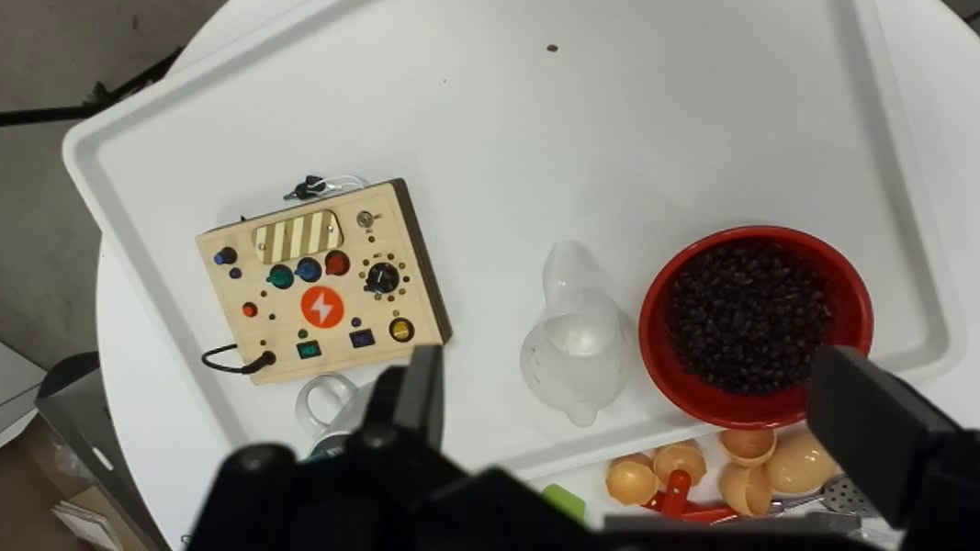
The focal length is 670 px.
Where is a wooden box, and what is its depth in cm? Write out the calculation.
Pixel: (358, 301)
Opposite edges: (301, 205), (347, 368)
Size in the image = √((347 - 301)² + (368 - 205)²) = 169 px
Real size ≈ 15.0 cm
Depth = focal length · real size / size in the image = 670 · 15.0 / 169 = 59.5 cm
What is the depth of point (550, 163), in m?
0.54
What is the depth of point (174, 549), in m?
0.76
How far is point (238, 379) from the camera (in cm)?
67.0
